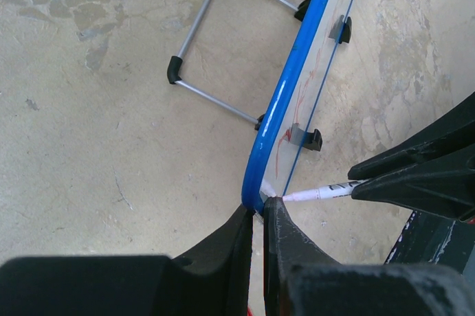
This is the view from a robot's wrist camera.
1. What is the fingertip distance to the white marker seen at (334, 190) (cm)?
roughly 8.9 centimetres
